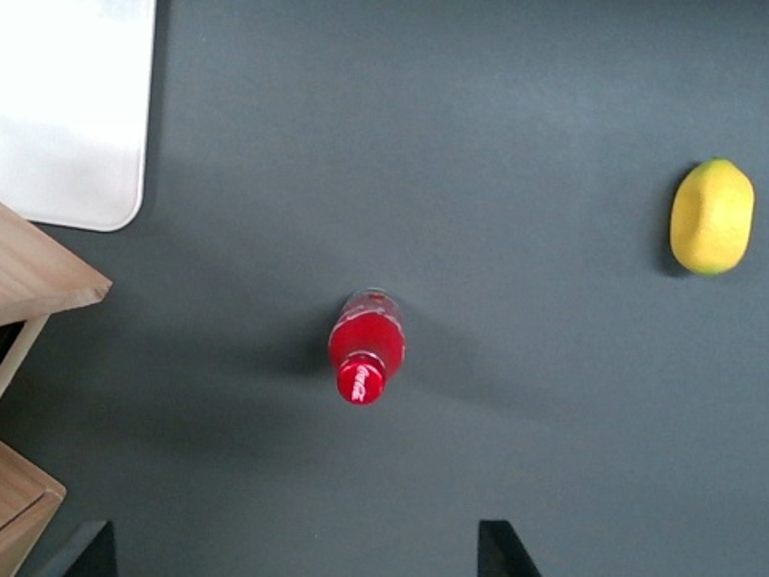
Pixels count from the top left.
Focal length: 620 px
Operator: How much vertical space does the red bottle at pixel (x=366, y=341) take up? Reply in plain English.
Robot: It's 0.193 metres tall.
